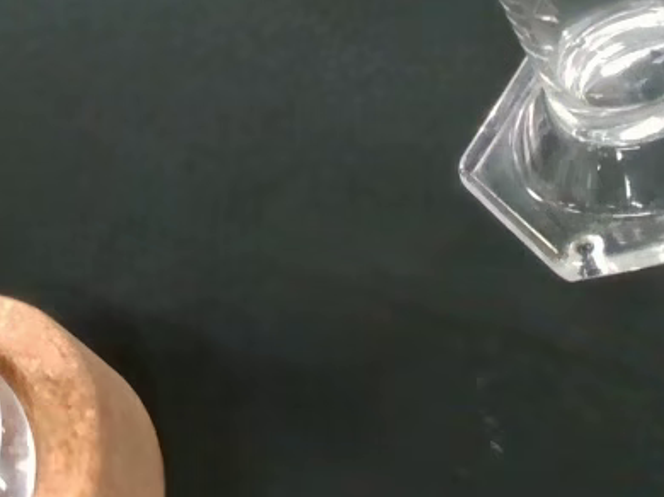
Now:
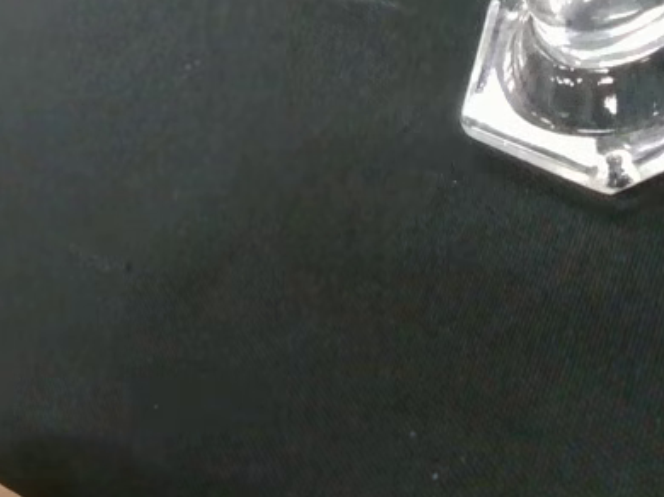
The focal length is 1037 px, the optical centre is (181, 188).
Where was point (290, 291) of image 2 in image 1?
[351, 211]
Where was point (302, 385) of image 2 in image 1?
[363, 294]
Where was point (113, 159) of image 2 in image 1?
[167, 59]
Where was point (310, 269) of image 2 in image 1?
[370, 194]
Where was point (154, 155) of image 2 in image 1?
[210, 63]
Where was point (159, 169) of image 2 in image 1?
[216, 77]
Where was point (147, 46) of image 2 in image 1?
out of view
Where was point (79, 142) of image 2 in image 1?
[129, 35]
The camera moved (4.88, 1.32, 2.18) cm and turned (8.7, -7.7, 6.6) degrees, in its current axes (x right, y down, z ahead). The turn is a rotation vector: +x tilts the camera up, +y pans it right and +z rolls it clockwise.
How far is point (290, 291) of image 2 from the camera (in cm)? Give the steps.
Same point in image 1: (351, 211)
Lens distortion: small
Without the rotation = (351, 211) rotated by (-8.7, 7.7, -6.6) degrees = (513, 344)
Shift in x = 513 - 290 = 223 px
Pixels from centre = 513 - 181 = 332 px
Depth = (focal length * move right - pixels from centre * move ahead) / shift = (1037 * 4.88 - 332 * 2.18) / 223 = (5060.56 - 723.76) / 223 = 4336.8 / 223 = 19.4 cm
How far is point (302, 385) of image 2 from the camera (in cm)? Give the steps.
Same point in image 1: (363, 294)
Lens distortion: small
Without the rotation = (363, 294) rotated by (-8.7, 7.7, -6.6) degrees = (539, 432)
Shift in x = 539 - 302 = 237 px
Pixels from centre = 539 - 181 = 358 px
Depth = (focal length * move right - pixels from centre * move ahead) / shift = (1037 * 4.88 - 358 * 2.18) / 237 = (5060.56 - 780.44) / 237 = 4280.12 / 237 = 18.1 cm
